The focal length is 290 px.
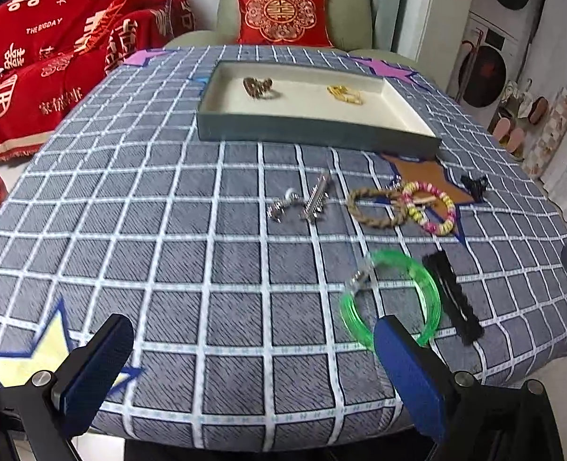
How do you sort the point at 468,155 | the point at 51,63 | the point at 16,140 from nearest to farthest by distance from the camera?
1. the point at 468,155
2. the point at 51,63
3. the point at 16,140

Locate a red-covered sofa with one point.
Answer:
[61, 52]

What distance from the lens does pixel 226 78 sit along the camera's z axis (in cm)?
42.0

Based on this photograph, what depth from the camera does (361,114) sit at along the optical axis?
1.248 ft

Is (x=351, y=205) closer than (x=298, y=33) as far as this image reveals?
Yes

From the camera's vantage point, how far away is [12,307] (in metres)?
0.14

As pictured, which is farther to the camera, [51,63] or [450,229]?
[51,63]

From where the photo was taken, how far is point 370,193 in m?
0.26

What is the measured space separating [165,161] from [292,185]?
0.13m

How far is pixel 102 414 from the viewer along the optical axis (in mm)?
113

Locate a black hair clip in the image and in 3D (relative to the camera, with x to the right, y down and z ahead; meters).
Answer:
[452,295], at (0.134, 0.050, 0.196)

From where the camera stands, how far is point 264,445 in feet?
0.43

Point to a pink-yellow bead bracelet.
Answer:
[431,210]

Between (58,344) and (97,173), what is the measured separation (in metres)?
0.18

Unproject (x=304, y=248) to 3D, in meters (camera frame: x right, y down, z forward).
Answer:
(0.016, 0.013, 0.215)

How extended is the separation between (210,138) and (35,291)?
0.23 metres

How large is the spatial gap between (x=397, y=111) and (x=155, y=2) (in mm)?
1194

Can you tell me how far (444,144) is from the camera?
0.37 meters

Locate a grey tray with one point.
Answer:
(297, 128)

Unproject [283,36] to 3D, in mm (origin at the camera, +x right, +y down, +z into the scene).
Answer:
(21, -808, 1020)

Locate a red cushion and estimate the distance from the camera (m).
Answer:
[283, 14], 0.994 m

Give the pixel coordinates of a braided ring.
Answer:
(375,207)

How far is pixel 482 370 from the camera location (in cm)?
15.8
